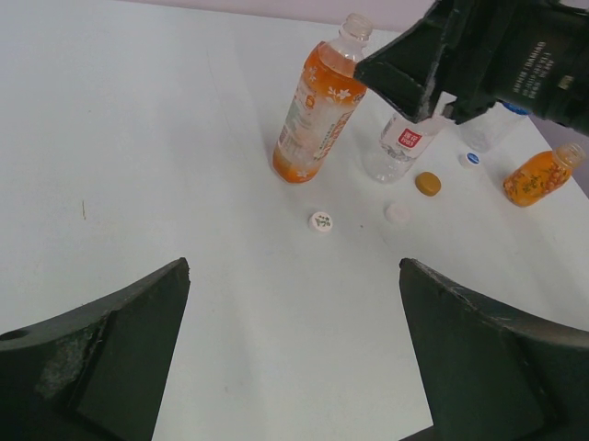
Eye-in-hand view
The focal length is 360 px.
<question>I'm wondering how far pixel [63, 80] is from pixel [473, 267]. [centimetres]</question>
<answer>Best guess: 61.2 centimetres.</answer>
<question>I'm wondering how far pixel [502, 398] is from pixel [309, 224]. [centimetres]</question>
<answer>Best guess: 38.8 centimetres.</answer>
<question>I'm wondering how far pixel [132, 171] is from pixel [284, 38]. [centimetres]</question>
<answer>Best guess: 39.5 centimetres.</answer>
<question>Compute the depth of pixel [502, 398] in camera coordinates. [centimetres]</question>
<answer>It's 7.5 centimetres away.</answer>
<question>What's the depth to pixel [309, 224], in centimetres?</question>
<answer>I'd estimate 46.1 centimetres.</answer>
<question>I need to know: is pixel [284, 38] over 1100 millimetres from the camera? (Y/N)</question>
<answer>N</answer>
